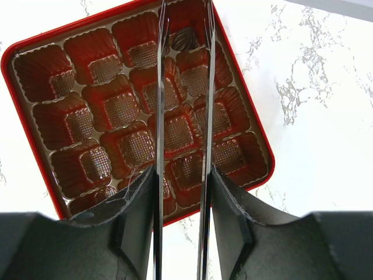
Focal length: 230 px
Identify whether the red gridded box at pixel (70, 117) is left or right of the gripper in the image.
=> Left.
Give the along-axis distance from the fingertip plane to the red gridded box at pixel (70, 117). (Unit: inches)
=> About 3.5 in.
